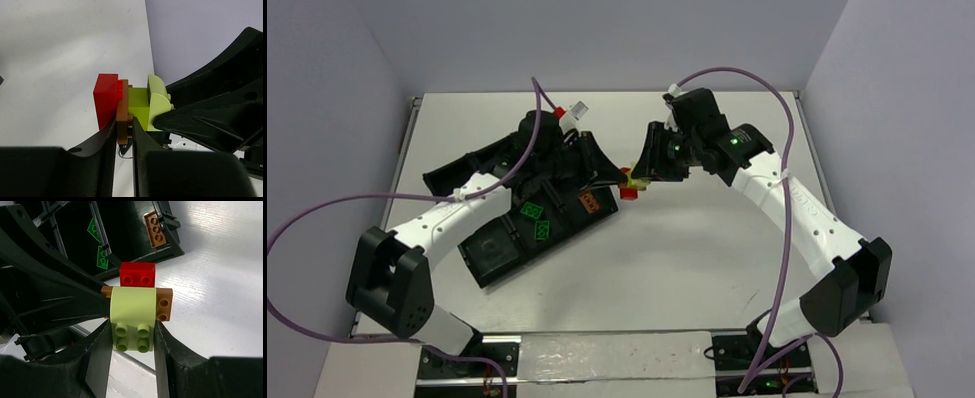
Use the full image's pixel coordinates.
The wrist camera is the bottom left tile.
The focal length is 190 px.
lens-to-yellow-green brick at column 132, row 306 distance - 135 mm
the spot at column 179, row 224 range from camera - 324 mm
d(the yellow-green brick at column 132, row 306, the spot at column 194, row 339) - 274 mm
the spot at column 32, row 315 distance from the spot at column 252, row 331 - 326 mm
